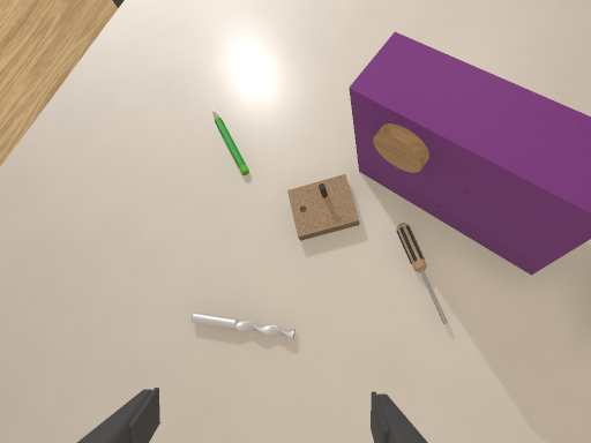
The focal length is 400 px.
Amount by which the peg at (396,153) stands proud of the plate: 0.4 inches
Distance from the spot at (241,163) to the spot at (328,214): 5.0 inches
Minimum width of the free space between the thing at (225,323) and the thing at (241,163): 6.5 inches
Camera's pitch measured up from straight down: 23°
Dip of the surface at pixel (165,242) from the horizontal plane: 0°
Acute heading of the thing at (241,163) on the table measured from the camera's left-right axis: 63°
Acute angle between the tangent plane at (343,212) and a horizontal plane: 0°
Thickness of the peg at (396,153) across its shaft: 1.9 inches
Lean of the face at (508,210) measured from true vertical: 0°
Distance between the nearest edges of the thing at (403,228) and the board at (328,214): 1.5 inches
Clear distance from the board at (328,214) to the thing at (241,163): 2.3 inches
